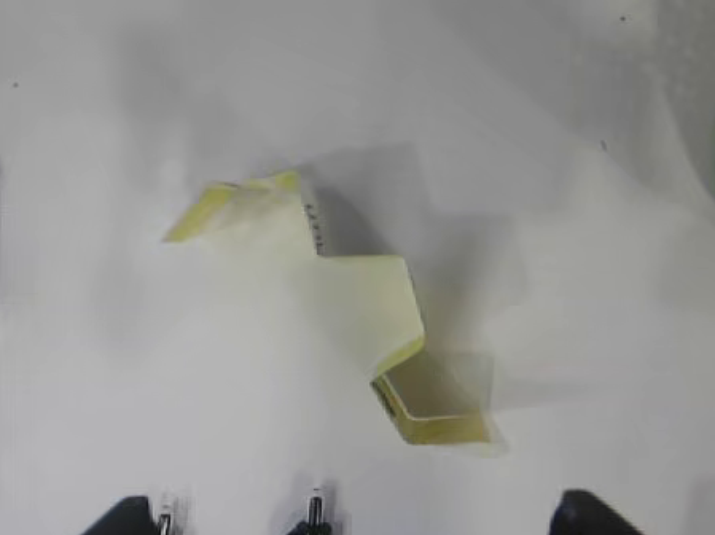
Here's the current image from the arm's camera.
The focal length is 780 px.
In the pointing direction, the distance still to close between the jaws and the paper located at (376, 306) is 12.9 cm.
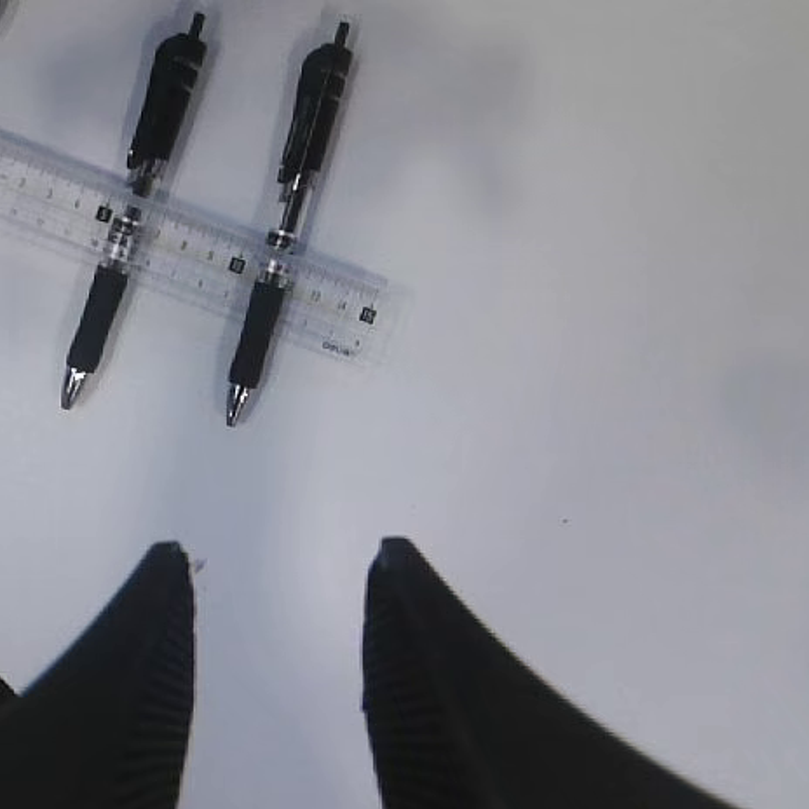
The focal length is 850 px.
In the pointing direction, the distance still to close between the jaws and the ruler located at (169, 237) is 20.1 cm.
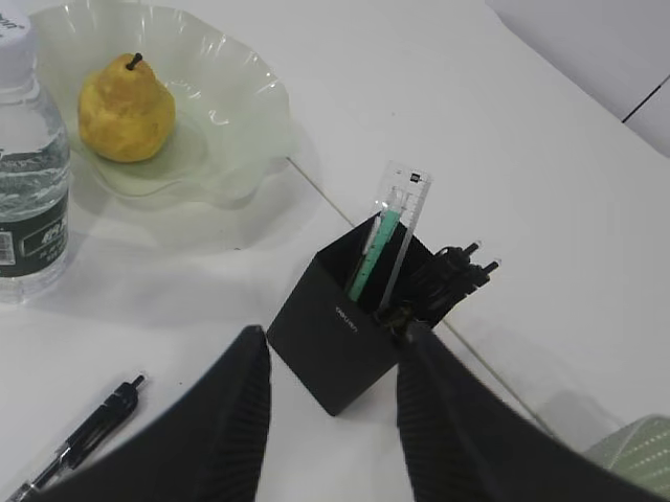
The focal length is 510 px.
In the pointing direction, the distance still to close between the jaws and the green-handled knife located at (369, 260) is 19.6 cm.
